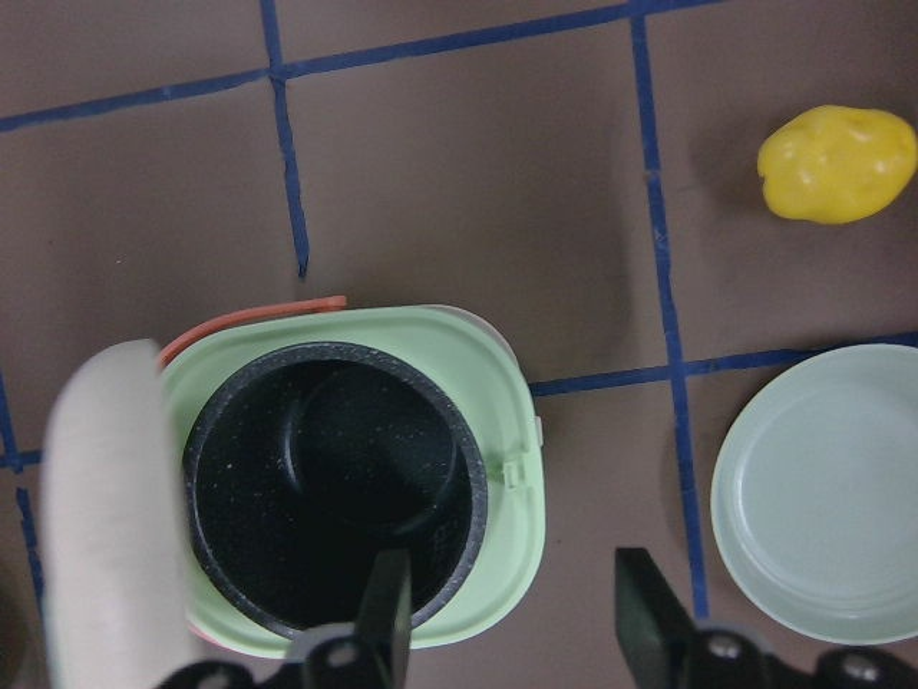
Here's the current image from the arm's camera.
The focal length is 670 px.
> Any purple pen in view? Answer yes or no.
No.
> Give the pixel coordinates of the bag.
I'd need a view that shows the bag, and this one doesn't.
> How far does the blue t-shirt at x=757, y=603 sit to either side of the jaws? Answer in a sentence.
I can't answer that: there isn't a blue t-shirt in the photo.
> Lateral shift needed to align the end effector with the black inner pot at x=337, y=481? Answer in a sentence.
In the left-right direction, the black inner pot at x=337, y=481 is displaced from the claw by 9.1 cm to the left.
